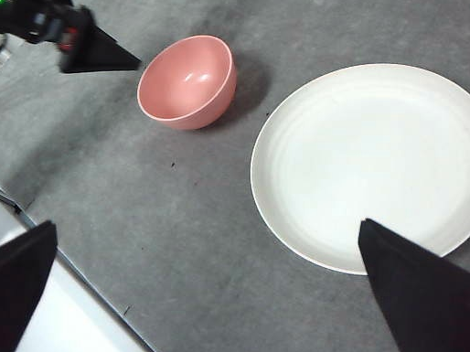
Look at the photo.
Estimate how much forward motion is left before the fingertips draw even with the bowl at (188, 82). I need it in cm. Just the number.
40.5
What's the distance from the claw tips to the plate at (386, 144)? I need it in cm. Just the number.
29.6
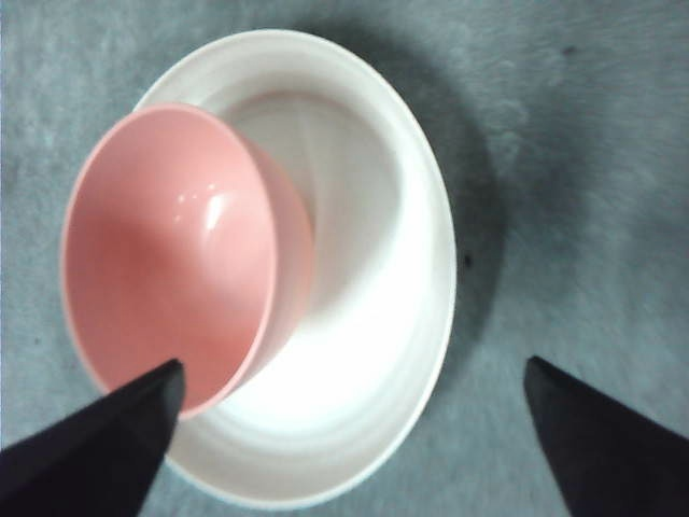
Estimate how much forward motion is left before the fingertips draw even with the bowl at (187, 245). I need it in cm. Just the number.
13.0
What's the distance from the claw tips to the plate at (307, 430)? I need it in cm. Just the number.
10.6
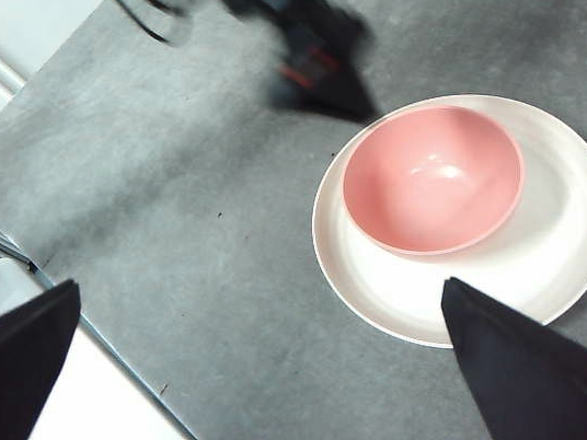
Estimate how much forward motion is left before the fingertips draw even with the plate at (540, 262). I need it in cm. Just the number.
18.2
What's the distance from the claw tips to the bowl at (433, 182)? I need it in cm. Just the number.
30.4
